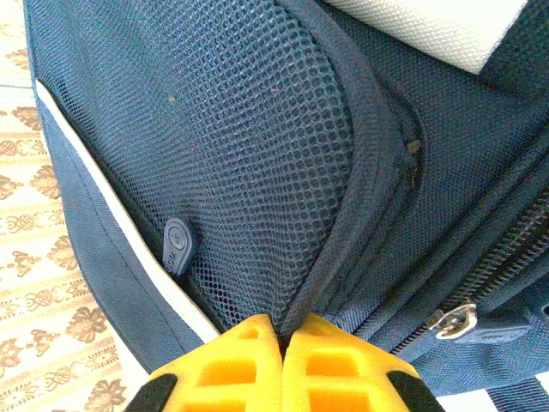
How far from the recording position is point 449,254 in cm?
10.1

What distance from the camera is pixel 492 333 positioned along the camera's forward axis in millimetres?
104

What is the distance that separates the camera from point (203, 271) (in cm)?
11.1

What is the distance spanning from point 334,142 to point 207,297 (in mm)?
69

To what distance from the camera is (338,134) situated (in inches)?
2.82

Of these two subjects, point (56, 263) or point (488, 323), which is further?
point (56, 263)

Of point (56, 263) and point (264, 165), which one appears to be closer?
point (264, 165)

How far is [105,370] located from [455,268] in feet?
2.34

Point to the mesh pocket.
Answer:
[257, 137]

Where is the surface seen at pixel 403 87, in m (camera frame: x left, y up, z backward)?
(-0.035, 0.032, -0.091)

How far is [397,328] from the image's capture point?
11.5 centimetres

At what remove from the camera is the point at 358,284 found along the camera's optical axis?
110mm

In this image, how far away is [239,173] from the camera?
0.09 meters

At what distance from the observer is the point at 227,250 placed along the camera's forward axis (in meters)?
0.10

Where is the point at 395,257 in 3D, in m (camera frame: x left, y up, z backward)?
(-0.038, -0.016, -0.106)

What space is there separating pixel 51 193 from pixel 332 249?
0.72 m

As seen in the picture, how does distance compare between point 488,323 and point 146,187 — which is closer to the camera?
point 488,323
